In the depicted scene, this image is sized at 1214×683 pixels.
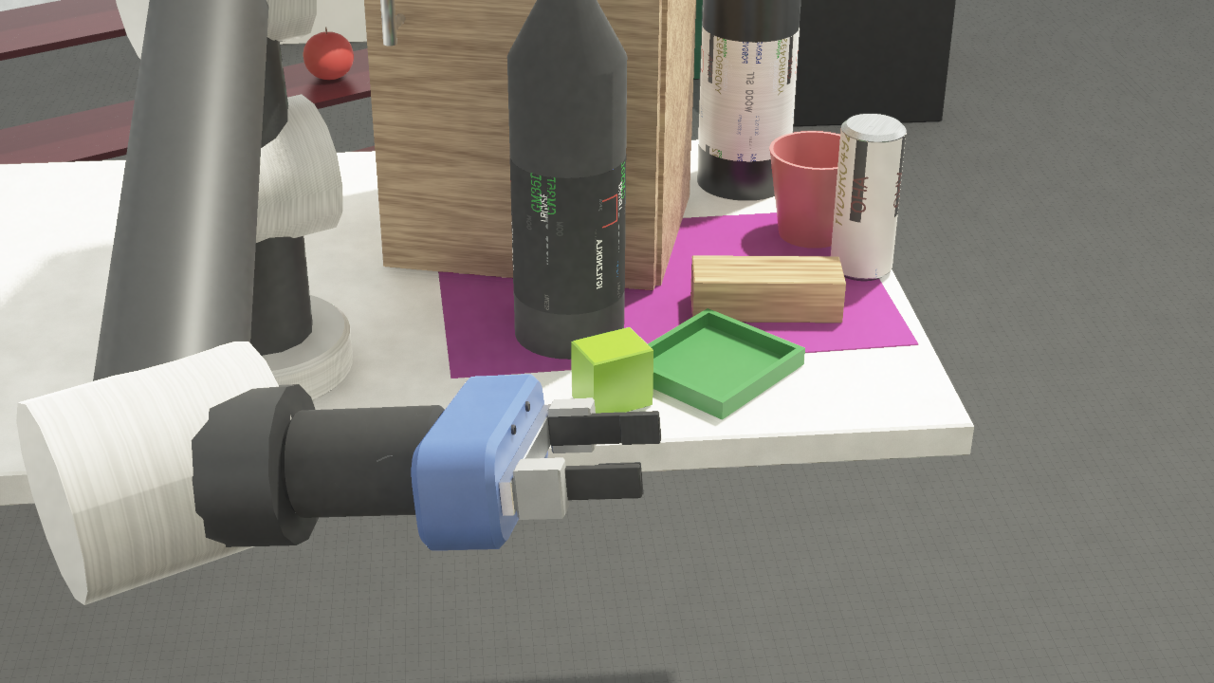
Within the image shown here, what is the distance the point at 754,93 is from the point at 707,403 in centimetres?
38.5

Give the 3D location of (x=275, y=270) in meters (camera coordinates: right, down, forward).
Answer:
(-0.241, -0.051, 1.197)

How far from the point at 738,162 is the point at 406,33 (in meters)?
0.364

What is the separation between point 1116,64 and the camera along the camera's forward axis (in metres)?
3.598

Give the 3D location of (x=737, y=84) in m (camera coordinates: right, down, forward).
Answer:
(0.117, -0.231, 1.483)

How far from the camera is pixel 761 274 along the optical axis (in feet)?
4.365

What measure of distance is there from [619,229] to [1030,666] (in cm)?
94.0

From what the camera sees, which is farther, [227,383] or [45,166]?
[45,166]

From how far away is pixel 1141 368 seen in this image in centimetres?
249.5

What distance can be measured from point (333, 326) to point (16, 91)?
8.065ft

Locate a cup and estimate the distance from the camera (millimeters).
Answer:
[805,186], 1415 millimeters

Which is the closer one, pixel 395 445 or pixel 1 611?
pixel 395 445

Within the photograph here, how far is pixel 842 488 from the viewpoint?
2.223 m

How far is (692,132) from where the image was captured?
3268mm

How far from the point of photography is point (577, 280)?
4.109 feet

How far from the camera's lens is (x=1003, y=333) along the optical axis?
2.585 meters

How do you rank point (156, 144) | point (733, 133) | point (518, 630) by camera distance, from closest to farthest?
1. point (156, 144)
2. point (733, 133)
3. point (518, 630)

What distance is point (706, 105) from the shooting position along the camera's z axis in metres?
1.517

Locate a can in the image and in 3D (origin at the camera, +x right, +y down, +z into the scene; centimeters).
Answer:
[868, 195], at (21.5, -12.0, 135.6)
